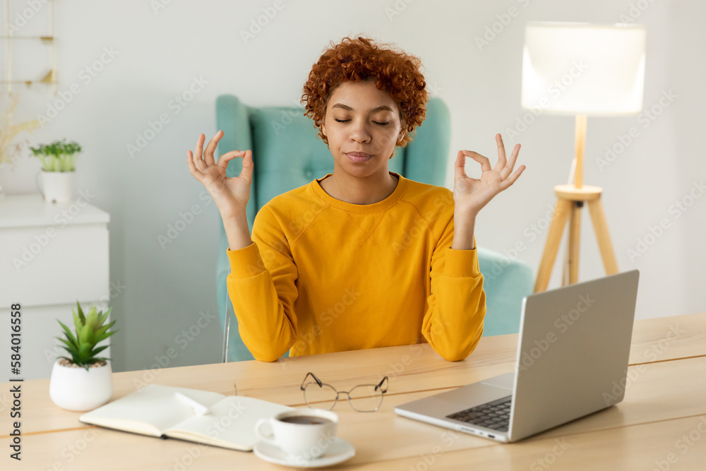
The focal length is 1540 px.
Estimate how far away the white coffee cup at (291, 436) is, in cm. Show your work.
Edges: (255, 431), (336, 431)
Physical size ≈ 11.7 cm
Size in pixels = 336 - 255 = 81 px
Depth = focal length × physical size / size in pixels = 1540 × 11.7 / 81 = 222.4 cm
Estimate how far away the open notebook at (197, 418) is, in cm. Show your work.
Edges: (80, 420), (290, 408)
Physical size ≈ 32.1 cm
Size in pixels = √((290 - 80)² + (420 - 408)²) = 210 px
Depth = focal length × physical size / size in pixels = 1540 × 32.1 / 210 = 235.4 cm
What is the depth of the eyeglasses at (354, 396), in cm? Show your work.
Edges: (300, 388), (386, 392)
Physical size ≈ 14.0 cm
Size in pixels = √((386 - 300)² + (392 - 388)²) = 86 px
Depth = focal length × physical size / size in pixels = 1540 × 14.0 / 86 = 250.7 cm
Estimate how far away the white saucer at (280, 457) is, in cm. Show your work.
Edges: (255, 453), (354, 449)
Physical size ≈ 14.5 cm
Size in pixels = √((354 - 255)² + (453 - 449)²) = 99 px
Depth = focal length × physical size / size in pixels = 1540 × 14.5 / 99 = 225.6 cm
